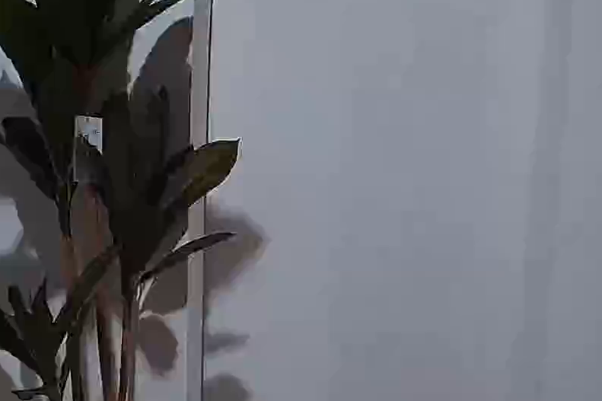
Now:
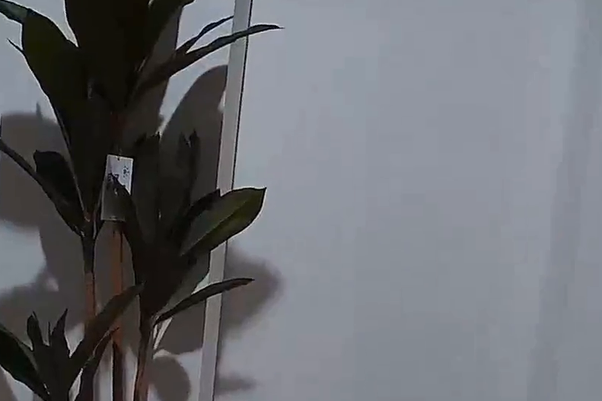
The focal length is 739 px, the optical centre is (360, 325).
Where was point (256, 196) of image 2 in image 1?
[230, 149]
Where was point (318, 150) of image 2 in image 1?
[291, 99]
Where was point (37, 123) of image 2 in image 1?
[3, 89]
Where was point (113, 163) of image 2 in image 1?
[83, 124]
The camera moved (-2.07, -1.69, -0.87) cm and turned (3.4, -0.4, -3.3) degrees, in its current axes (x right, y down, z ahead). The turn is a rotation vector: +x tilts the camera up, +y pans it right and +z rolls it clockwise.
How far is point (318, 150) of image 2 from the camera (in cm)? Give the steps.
In image 1: (291, 99)
Lens distortion: small
With the camera's turn undone = (291, 99) rotated by (-3.4, 0.4, 3.3) degrees = (309, 143)
Parallax in x = 309 - 318 = -9 px, too small to triangulate
Depth by eye ≈ 175.8 cm
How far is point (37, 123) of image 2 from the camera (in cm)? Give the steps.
In image 1: (3, 89)
Lens distortion: too large to triangulate
Depth by eye ≈ 155.9 cm
